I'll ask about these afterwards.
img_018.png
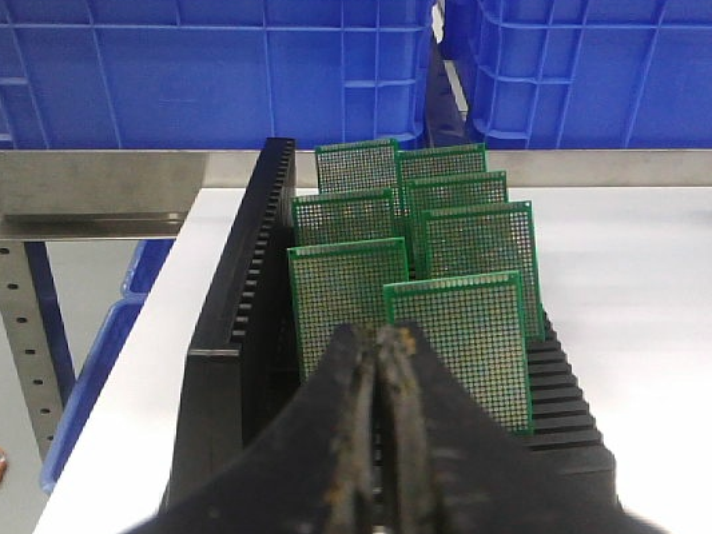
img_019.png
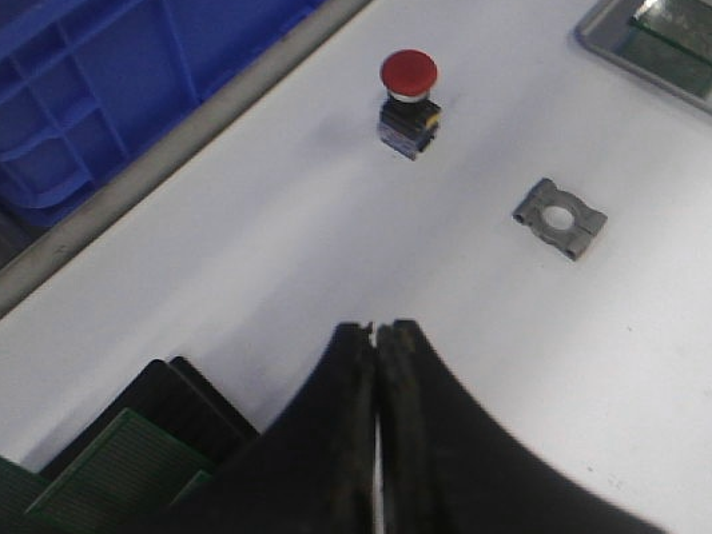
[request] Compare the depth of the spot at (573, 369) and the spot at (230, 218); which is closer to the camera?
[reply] the spot at (573, 369)
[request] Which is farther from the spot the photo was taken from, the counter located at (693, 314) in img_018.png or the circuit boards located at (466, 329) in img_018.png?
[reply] the counter
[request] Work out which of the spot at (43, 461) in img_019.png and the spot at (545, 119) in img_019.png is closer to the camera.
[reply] the spot at (43, 461) in img_019.png
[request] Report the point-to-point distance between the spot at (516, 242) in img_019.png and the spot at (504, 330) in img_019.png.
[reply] 2.6 in
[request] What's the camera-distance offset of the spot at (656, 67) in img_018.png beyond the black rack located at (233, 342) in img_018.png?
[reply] 11.6 in
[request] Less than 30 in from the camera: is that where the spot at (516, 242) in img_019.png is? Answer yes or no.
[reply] yes
